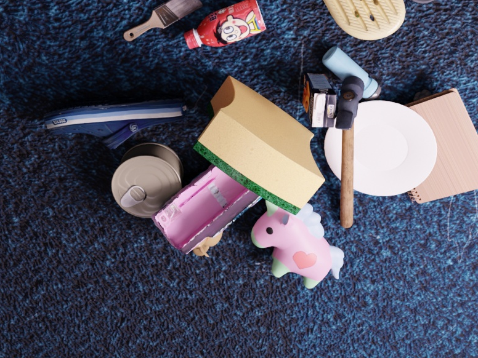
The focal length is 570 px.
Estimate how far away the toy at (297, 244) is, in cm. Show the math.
Edge pixels: (267, 201), (319, 282)
Real size across the view ~ 19.2 cm
Apparent size = sqrt((319 - 267)**2 + (282 - 201)**2) = 96 px
Distance = focal length * real size / apparent size = 570 * 19.2 / 96 = 114.0 cm
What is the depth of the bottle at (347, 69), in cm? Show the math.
Edge pixels: (326, 52), (376, 96)
Real size across the view ~ 12.3 cm
Apparent size = sqrt((376 - 326)**2 + (96 - 52)**2) = 67 px
Distance = focal length * real size / apparent size = 570 * 12.3 / 67 = 104.6 cm
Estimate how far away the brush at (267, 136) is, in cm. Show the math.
Edge pixels: (211, 100), (324, 181)
Real size across the view ~ 23.5 cm
Apparent size = sqrt((324 - 211)**2 + (181 - 100)**2) = 139 px
Distance = focal length * real size / apparent size = 570 * 23.5 / 139 = 96.4 cm
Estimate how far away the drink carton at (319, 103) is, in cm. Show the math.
Edge pixels: (319, 73), (319, 127)
Real size across the view ~ 9.5 cm
Apparent size = 127 - 73 = 54 px
Distance = focal length * real size / apparent size = 570 * 9.5 / 54 = 100.3 cm
